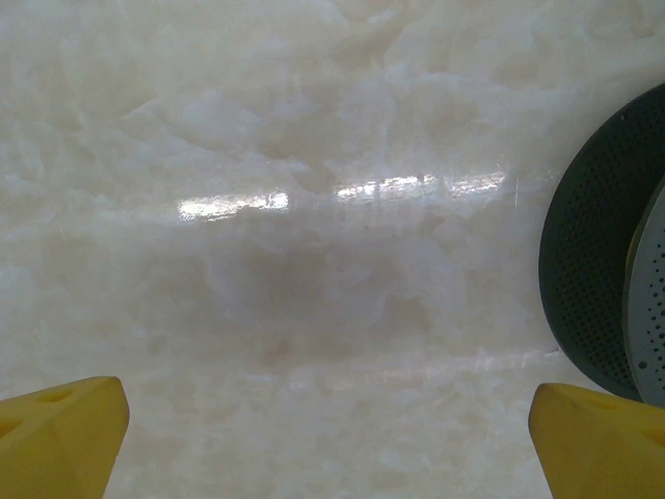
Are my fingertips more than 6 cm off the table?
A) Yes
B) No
A) Yes
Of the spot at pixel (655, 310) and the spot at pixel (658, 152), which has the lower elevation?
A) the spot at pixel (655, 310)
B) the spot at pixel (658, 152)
B) the spot at pixel (658, 152)
